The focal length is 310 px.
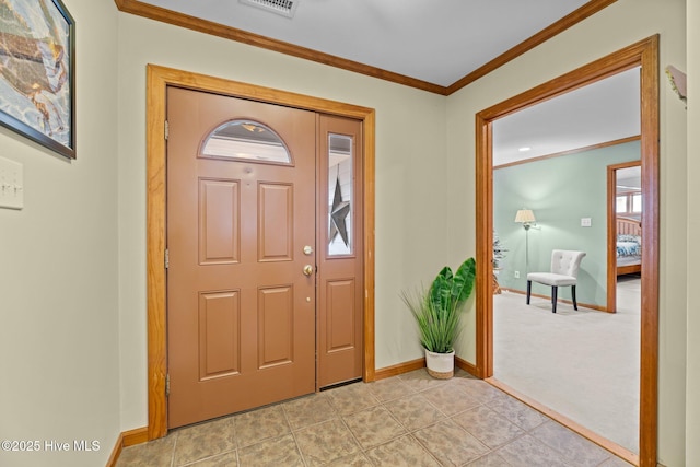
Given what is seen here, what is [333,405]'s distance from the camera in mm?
2102

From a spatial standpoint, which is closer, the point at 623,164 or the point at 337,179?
the point at 337,179

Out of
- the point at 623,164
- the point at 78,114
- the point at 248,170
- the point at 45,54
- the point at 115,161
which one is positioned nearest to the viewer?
the point at 45,54

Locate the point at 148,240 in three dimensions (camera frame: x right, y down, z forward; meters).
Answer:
(-1.14, 0.04, 1.75)

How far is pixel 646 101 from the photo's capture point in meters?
1.53

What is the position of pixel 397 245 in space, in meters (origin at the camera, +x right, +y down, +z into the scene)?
(0.39, 0.10, 2.54)

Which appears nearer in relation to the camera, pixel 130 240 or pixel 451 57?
pixel 130 240

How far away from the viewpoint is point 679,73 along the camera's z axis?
1326mm

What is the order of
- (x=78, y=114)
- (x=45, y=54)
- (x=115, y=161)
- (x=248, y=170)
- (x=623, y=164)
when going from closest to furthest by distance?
(x=45, y=54) → (x=78, y=114) → (x=115, y=161) → (x=248, y=170) → (x=623, y=164)

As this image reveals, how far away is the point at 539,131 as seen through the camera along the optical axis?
4020 millimetres

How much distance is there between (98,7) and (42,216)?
111 centimetres

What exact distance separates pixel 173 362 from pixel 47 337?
3.20 ft

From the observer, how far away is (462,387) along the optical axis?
2344 millimetres

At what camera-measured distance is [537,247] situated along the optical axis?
218 inches

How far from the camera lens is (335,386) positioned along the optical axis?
2.33 metres

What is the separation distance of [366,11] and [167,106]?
1290 millimetres

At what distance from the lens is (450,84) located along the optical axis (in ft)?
8.85

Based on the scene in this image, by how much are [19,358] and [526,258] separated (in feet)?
21.0

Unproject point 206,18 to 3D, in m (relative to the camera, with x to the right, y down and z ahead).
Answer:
(-0.86, -1.28, 1.85)

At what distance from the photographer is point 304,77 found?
7.20 ft

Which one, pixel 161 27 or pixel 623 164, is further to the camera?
pixel 623 164

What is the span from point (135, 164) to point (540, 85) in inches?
99.9

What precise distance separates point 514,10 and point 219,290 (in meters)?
2.43
